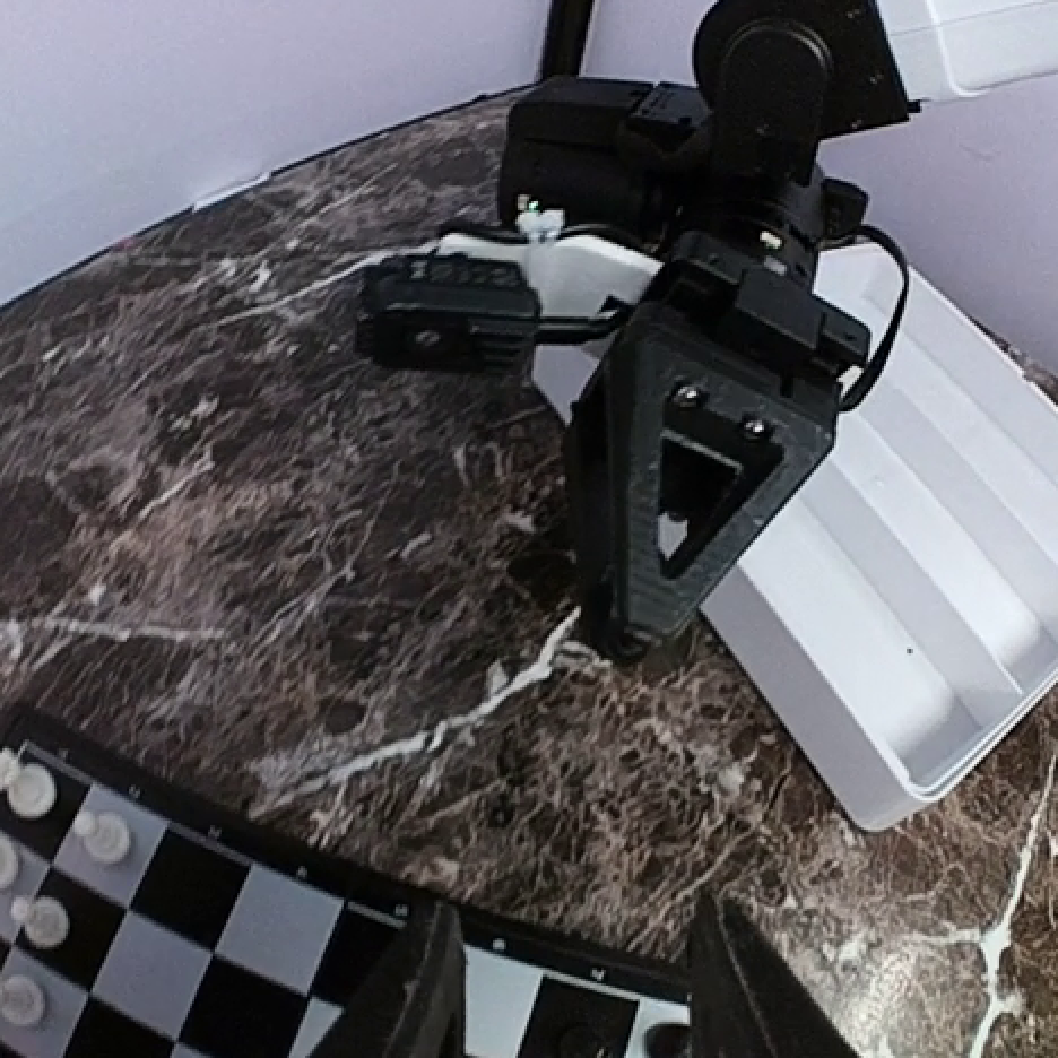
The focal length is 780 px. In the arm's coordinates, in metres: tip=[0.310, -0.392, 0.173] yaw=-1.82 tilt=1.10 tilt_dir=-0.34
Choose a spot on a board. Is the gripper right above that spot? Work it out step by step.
Board: at (224, 943)
Spot straight below the gripper: (490, 1006)
Gap right in the picture ≈ -0.083 m
Gap up in the picture ≈ 0.009 m
Picture right, in the arm's axes = (cos(yaw), sin(yaw)) = (cos(-1.82), sin(-1.82)) = (-0.247, -0.969)
Picture up, in the arm's axes = (-sin(yaw), cos(yaw)) = (0.969, -0.247)
Move = gap right * picture right + gap up * picture up = -0.083 * (-0.247, -0.969) + 0.009 * (0.969, -0.247) = (0.029, 0.078) m
Target = tip + move = (0.310, -0.392) + (0.029, 0.078) = (0.339, -0.314) m
Length of the move = sqrt(0.029^2 + 0.078^2) = 0.083 m
Lined up (within 0.02 m)? 0.083 >= 0.02, so no
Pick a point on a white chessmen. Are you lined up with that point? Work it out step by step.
White chessmen: at (28, 785)
Spot straight below the gripper: (490, 1006)
Gap right in the picture ≈ -0.159 m
Gap up in the picture ≈ 0.046 m
Picture right, in the arm's axes = (cos(yaw), sin(yaw)) = (cos(-1.82), sin(-1.82)) = (-0.247, -0.969)
Picture up, in the arm's axes = (-sin(yaw), cos(yaw)) = (0.969, -0.247)
Move = gap right * picture right + gap up * picture up = -0.159 * (-0.247, -0.969) + 0.046 * (0.969, -0.247) = (0.084, 0.143) m
Target = tip + move = (0.310, -0.392) + (0.084, 0.143) = (0.394, -0.249) m
Length of the move = sqrt(0.084^2 + 0.143^2) = 0.166 m
Lined up (within 0.02 m)? 0.166 >= 0.02, so no
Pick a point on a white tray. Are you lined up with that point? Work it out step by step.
White tray: at (968, 541)
Spot straight below the gripper: (490, 1006)
Gap right in the picture ≈ 0.235 m
Gap up in the picture ≈ 0.206 m
Picture right, in the arm's axes = (cos(yaw), sin(yaw)) = (cos(-1.82), sin(-1.82)) = (-0.247, -0.969)
Picture up, in the arm's axes = (-sin(yaw), cos(yaw)) = (0.969, -0.247)
Move = gap right * picture right + gap up * picture up = 0.235 * (-0.247, -0.969) + 0.206 * (0.969, -0.247) = (0.142, -0.279) m
Target = tip + move = (0.310, -0.392) + (0.142, -0.279) = (0.452, -0.671) m
Length of the move = sqrt(0.142^2 + (-0.279)^2) = 0.313 m
Lined up (within 0.02 m)? 0.313 >= 0.02, so no
